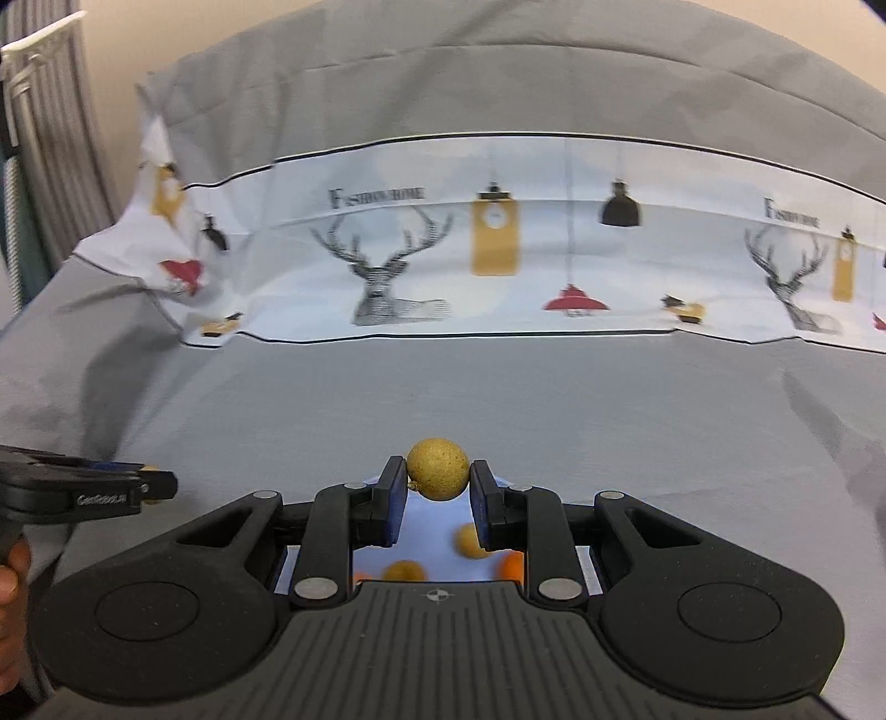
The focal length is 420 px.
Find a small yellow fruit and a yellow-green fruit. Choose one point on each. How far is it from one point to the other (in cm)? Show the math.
Small yellow fruit: at (465, 551), depth ≈ 27.2 cm
Yellow-green fruit: at (438, 463), depth ≈ 13.4 cm
Gap in the image plane ≈ 9.7 cm
Depth gap = 27.2 − 13.4 = 13.8 cm
Distance = √(gap in the image plane² + depth gap²) = √(9.7² + 13.8²) = 16.9 cm
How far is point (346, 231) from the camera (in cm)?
54.7
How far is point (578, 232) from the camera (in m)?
0.503
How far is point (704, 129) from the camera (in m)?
0.400
